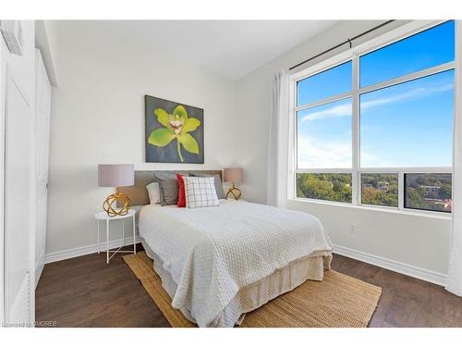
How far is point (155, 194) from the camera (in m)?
2.891
